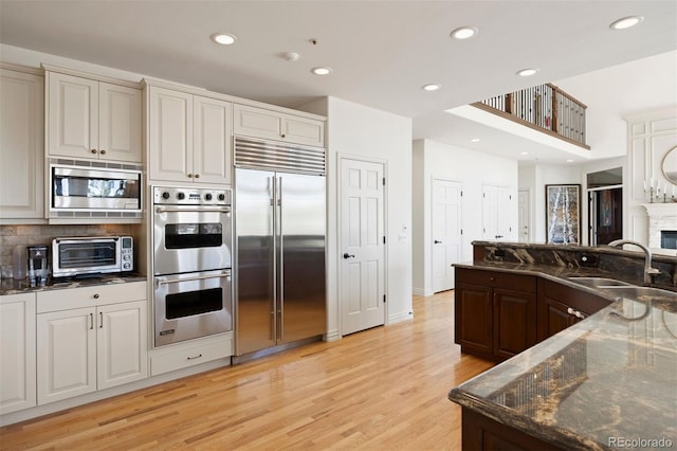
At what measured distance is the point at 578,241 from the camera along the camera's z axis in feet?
30.7

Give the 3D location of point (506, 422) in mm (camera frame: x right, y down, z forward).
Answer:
(380, 448, 829)

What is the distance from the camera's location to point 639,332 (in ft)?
4.48

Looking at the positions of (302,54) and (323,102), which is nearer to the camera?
(302,54)

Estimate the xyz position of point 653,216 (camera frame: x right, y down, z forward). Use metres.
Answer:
(4.99, -0.14, 5.79)

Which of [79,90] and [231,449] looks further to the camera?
[79,90]

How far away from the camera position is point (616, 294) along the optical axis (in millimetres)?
2072

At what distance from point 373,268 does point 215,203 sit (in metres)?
2.10

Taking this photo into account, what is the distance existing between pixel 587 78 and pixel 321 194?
591 cm

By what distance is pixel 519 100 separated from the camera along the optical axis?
6219mm

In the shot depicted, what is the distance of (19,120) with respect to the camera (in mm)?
2648

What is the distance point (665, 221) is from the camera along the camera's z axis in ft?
18.6

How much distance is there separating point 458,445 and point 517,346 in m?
1.33

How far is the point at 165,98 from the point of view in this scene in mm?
3033

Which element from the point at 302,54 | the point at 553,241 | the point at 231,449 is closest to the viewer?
the point at 231,449

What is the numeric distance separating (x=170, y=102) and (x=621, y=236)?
959cm

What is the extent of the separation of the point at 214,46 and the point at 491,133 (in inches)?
175

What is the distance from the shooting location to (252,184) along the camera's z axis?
3.48 m

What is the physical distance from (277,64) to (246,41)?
1.46ft

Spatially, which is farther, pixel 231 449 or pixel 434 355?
pixel 434 355

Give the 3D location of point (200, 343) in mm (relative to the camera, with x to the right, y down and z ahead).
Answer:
(-1207, 1031, 3193)

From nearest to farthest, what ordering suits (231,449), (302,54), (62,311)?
(231,449)
(62,311)
(302,54)

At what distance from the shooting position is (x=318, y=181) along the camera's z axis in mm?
3953
